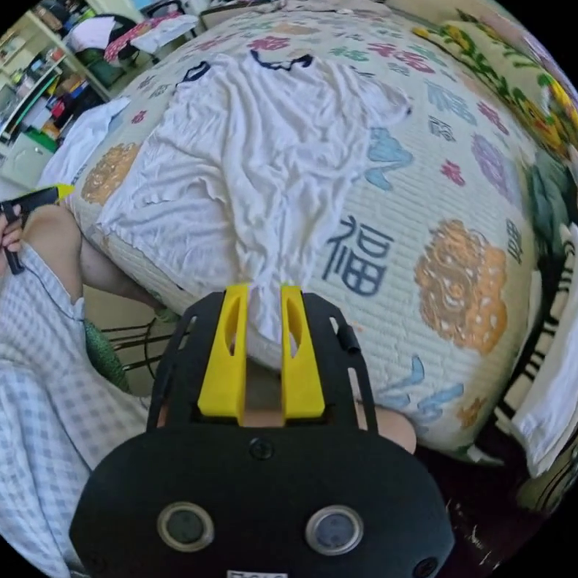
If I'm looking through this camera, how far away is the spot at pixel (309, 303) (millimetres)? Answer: The spot at pixel (309, 303) sits about 102 millimetres away.
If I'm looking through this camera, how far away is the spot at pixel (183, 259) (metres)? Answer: It's 0.24 metres away.
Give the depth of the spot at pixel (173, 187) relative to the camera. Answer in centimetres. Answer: Maybe 25 centimetres.
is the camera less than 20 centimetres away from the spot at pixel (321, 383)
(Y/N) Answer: Y
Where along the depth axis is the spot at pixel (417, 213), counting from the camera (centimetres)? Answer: 23 centimetres or so.
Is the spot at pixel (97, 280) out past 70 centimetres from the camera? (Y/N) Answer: N
